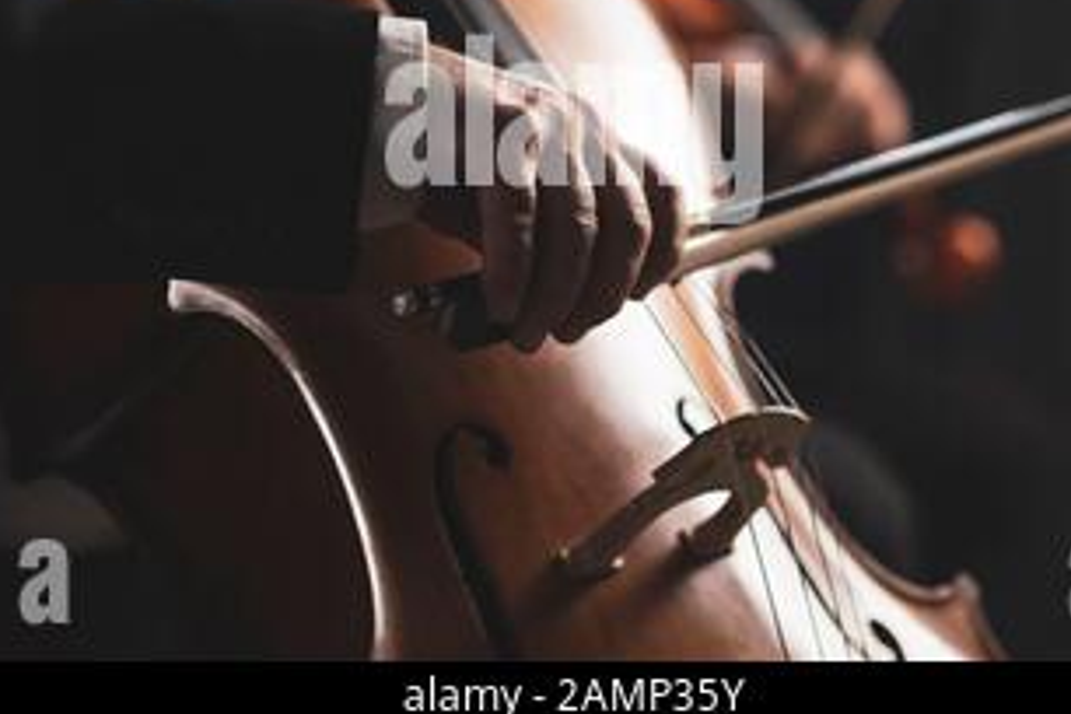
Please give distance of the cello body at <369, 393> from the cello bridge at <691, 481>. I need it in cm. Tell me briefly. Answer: Around 15 cm.
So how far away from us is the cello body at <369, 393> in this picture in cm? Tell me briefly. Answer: About 141 cm.
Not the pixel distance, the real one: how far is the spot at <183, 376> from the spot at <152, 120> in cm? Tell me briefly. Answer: Estimated: 14 cm.
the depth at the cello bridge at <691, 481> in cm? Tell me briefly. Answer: About 136 cm.
